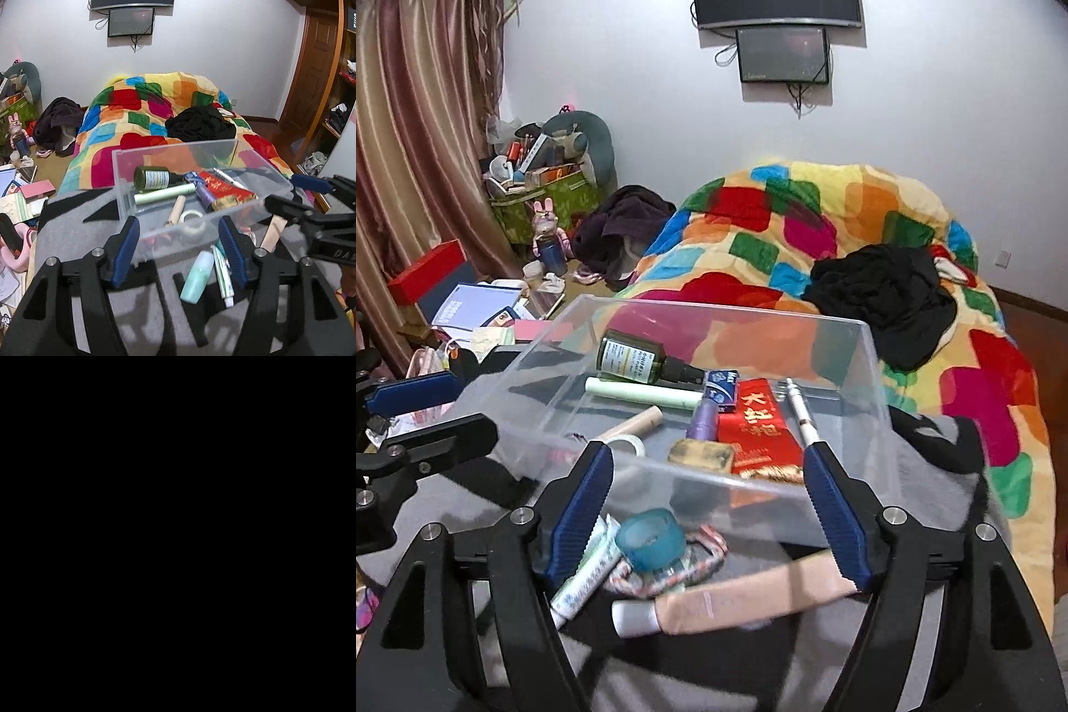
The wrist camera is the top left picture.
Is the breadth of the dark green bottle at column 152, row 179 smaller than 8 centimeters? Yes
